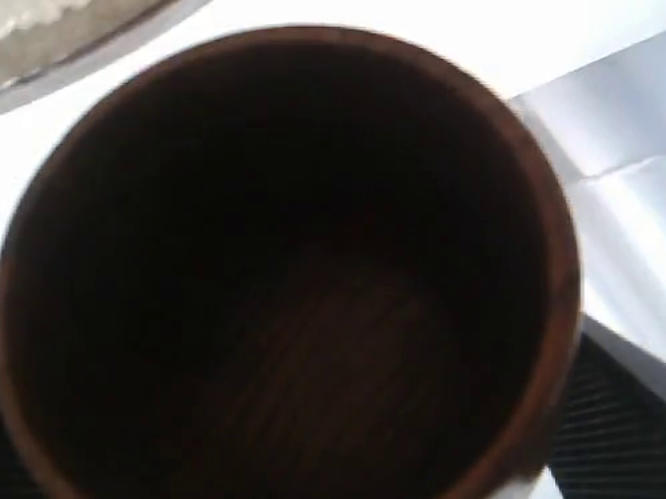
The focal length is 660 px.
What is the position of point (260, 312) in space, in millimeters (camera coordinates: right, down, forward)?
(-14, 13, 132)

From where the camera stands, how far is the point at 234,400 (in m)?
0.127

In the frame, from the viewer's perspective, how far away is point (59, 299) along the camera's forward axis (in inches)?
3.75

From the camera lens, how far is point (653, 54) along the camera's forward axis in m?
0.562

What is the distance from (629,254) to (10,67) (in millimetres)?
535

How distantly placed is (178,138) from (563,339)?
6.2 centimetres

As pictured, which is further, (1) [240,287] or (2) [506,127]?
(1) [240,287]

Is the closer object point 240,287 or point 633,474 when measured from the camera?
point 633,474

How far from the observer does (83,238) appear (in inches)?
3.85

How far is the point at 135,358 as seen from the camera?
113 mm

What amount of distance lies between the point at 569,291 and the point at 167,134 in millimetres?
61

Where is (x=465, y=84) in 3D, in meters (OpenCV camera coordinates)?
(0.017, -0.022, 0.087)

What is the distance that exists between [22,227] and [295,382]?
0.198 ft

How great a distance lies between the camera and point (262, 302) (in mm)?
133

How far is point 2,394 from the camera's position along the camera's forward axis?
3.22 inches

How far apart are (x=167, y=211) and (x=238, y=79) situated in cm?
2.8

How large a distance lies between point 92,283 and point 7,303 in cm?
1.7

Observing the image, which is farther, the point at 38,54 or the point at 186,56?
the point at 38,54

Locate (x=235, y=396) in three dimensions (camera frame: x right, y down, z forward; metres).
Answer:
(-0.019, 0.028, 0.127)

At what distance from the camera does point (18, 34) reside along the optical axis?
13.5 cm

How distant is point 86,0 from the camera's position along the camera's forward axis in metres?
0.133
